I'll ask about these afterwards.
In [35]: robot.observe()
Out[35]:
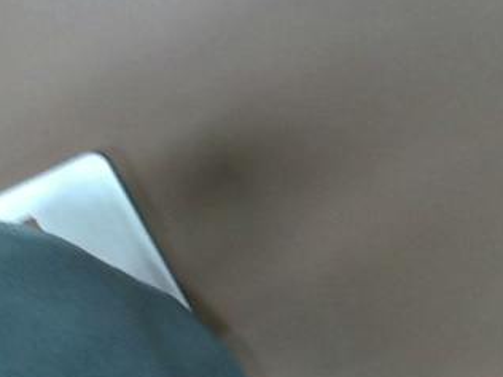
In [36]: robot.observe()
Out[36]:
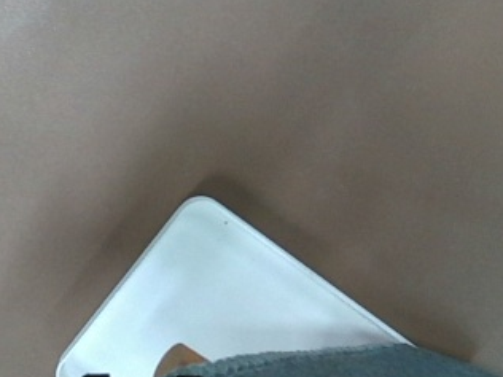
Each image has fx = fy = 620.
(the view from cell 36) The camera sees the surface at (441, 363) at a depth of 0.276 m.
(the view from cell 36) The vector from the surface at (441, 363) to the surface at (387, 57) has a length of 0.132 m.
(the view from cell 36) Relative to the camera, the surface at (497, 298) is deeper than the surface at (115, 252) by 0.041 m.
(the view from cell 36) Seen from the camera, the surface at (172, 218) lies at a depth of 0.259 m.
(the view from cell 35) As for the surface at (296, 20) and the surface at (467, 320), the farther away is the surface at (467, 320).
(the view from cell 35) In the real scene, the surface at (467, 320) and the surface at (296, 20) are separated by 0.246 m, point to point.
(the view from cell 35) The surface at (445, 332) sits 0.462 m from the camera.
